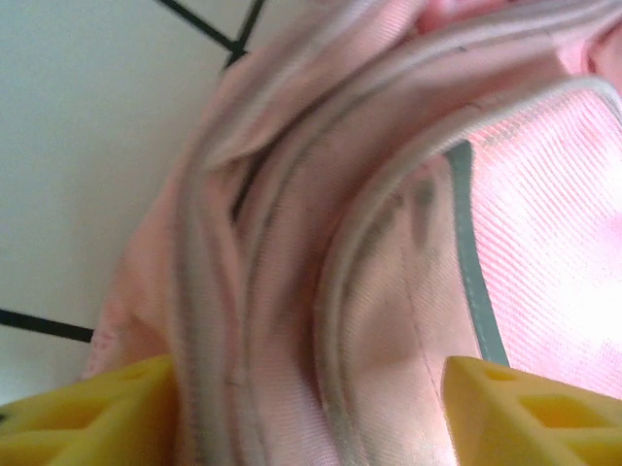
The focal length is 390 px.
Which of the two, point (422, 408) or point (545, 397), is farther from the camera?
point (422, 408)

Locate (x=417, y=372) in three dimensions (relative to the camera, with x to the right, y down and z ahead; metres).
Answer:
(0.032, 0.040, 0.112)

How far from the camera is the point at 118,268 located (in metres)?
0.11

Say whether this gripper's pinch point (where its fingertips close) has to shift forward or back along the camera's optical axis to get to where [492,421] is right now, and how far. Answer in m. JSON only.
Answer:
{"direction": "back", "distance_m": 0.019}

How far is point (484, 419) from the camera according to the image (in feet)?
0.26

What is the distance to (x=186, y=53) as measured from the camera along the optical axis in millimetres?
118

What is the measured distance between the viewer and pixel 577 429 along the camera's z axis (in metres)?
0.06

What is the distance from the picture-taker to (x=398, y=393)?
110mm

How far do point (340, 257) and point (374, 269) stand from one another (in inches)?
0.42

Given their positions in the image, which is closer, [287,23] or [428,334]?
[428,334]

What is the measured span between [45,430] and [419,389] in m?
0.09

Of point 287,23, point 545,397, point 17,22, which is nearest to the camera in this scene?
point 545,397

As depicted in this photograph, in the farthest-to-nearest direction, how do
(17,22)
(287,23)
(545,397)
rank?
(287,23) → (17,22) → (545,397)

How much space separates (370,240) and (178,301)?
0.172ft

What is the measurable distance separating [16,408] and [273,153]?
0.07m

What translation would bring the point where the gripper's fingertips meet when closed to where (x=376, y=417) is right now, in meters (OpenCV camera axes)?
(0.018, 0.017, 0.014)

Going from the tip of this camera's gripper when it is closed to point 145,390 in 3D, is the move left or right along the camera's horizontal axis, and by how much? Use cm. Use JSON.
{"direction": "left", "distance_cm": 3.3}

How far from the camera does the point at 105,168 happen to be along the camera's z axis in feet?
0.36

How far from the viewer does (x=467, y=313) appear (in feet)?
0.40

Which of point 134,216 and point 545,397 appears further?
point 134,216

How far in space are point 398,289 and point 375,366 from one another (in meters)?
0.02

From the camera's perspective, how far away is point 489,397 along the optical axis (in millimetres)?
75

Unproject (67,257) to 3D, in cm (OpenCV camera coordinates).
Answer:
(-6.7, 0.6, 10.5)

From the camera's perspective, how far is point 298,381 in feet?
0.33

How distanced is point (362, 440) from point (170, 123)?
0.355 feet

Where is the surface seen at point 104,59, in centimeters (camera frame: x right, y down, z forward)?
(-5.7, -4.9, 10.6)

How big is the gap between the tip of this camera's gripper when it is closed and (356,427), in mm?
25
